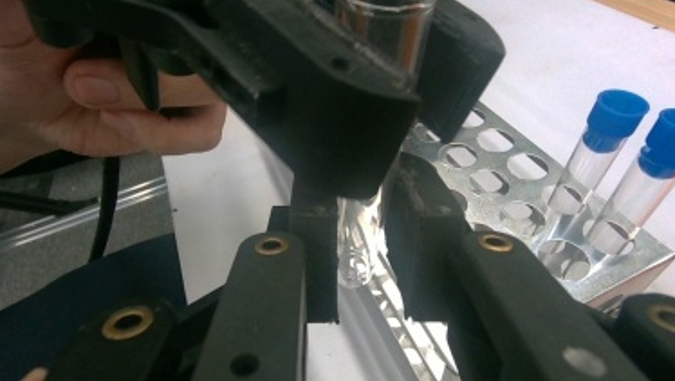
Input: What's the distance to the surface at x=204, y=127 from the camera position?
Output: 15.7 cm
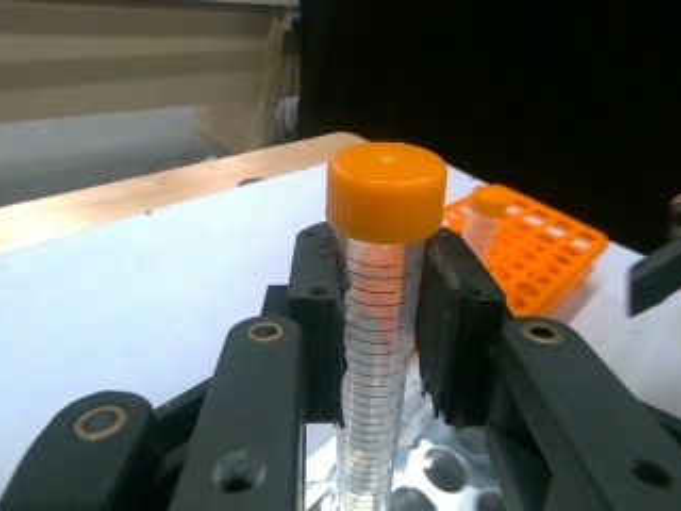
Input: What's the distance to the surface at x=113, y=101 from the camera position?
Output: 145.6 cm
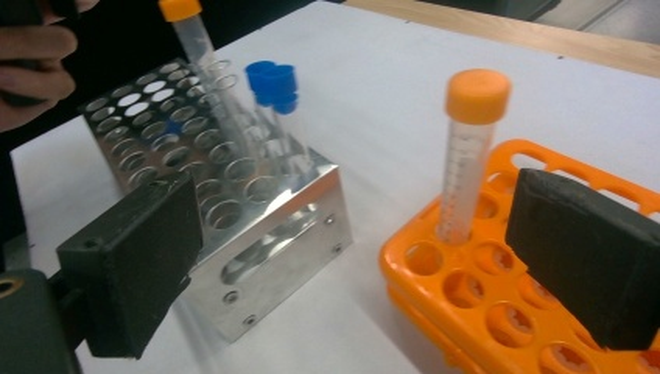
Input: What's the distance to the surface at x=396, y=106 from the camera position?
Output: 33.2 cm
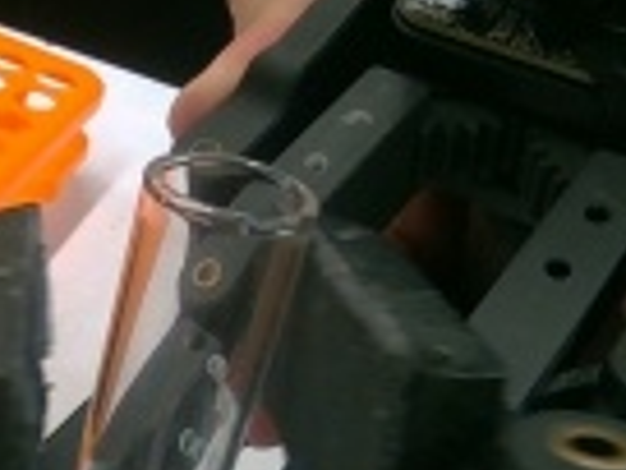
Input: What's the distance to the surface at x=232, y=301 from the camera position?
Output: 8.4 cm
